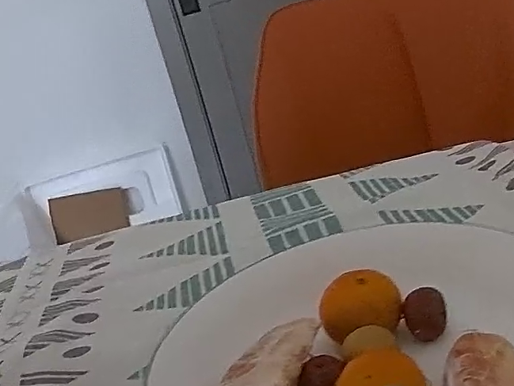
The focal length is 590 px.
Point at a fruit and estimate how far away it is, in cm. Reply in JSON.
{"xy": [357, 299], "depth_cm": 27.5}
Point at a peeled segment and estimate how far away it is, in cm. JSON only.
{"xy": [256, 384], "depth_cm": 25.1}
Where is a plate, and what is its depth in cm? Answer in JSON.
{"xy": [507, 284], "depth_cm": 26.1}
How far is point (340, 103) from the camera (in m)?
0.73
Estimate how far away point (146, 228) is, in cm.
55.3
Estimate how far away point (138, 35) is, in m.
1.64
